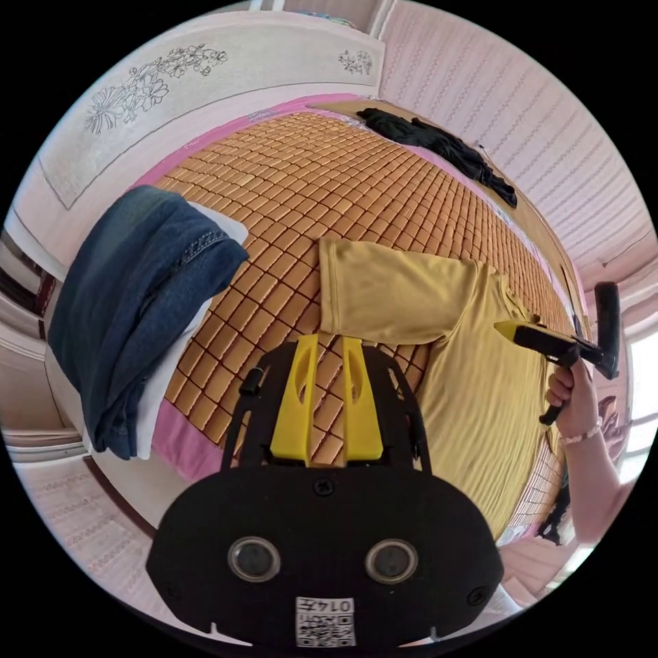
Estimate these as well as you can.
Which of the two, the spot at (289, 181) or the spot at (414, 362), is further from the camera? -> spot at (289, 181)
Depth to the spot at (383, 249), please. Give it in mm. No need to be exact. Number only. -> 281
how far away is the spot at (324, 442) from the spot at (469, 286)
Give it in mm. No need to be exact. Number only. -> 354
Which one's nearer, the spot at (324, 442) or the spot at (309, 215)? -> spot at (324, 442)
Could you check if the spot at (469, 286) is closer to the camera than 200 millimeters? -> no
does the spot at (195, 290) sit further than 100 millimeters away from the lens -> yes
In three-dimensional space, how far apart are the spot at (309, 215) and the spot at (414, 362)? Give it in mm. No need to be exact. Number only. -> 280
